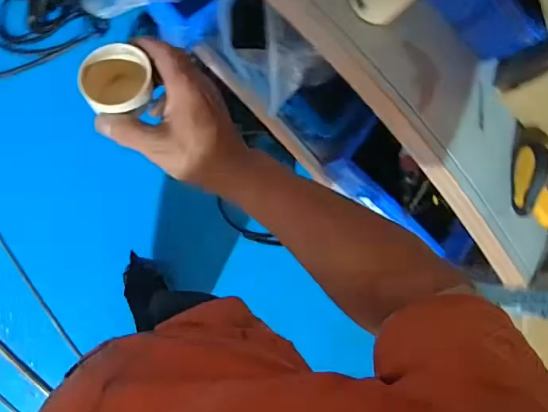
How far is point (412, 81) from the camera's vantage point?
2.105 ft

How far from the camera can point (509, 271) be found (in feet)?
2.219

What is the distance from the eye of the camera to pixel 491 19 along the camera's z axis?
63.6 cm

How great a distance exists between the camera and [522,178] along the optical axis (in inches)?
24.97

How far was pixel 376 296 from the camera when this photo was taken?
1.330 ft

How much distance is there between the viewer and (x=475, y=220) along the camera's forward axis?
26.72 inches

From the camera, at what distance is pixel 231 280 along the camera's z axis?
1298 mm

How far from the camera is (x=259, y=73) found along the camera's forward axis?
2.708 feet

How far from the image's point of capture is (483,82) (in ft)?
2.158
